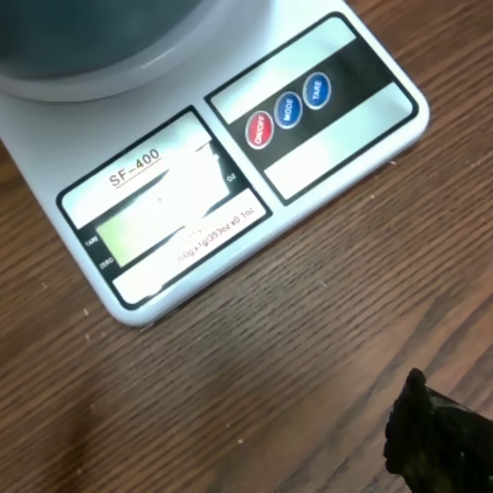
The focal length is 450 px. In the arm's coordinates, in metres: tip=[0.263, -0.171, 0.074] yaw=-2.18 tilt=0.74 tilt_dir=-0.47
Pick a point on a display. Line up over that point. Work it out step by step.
Display: at (166, 203)
Where the gripper would land: (212, 391)
Gap right in the picture ~ -0.016 m
Gap up in the picture ~ 0.072 m
Picture right, in the arm's axes = (cos(yaw), sin(yaw)) = (cos(-2.18), sin(-2.18)) = (-0.572, -0.820)
Picture up, in the arm's axes = (-sin(yaw), cos(yaw)) = (0.820, -0.572)
Move = gap right * picture right + gap up * picture up = -0.016 * (-0.572, -0.820) + 0.072 * (0.820, -0.572) = (0.068, -0.028) m
Goal = tip + move = (0.263, -0.171) + (0.068, -0.028) = (0.331, -0.199) m
Distance to move = sqrt(0.068**2 + (-0.028)**2) = 0.074 m
Lined up already (within 0.02 m)? 0.074 >= 0.02, so no
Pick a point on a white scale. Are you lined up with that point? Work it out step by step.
White scale: at (175, 169)
Where the gripper would land: (212, 391)
Gap right in the picture ~ -0.012 m
Gap up in the picture ~ 0.085 m
Picture right, in the arm's axes = (cos(yaw), sin(yaw)) = (cos(-2.18), sin(-2.18)) = (-0.572, -0.820)
Picture up, in the arm's axes = (-sin(yaw), cos(yaw)) = (0.820, -0.572)
Move = gap right * picture right + gap up * picture up = -0.012 * (-0.572, -0.820) + 0.085 * (0.820, -0.572) = (0.077, -0.039) m
Goal = tip + move = (0.263, -0.171) + (0.077, -0.039) = (0.340, -0.210) m
Distance to move = sqrt(0.077**2 + (-0.039)**2) = 0.086 m
Lined up (within 0.02 m)? 0.086 >= 0.02, so no
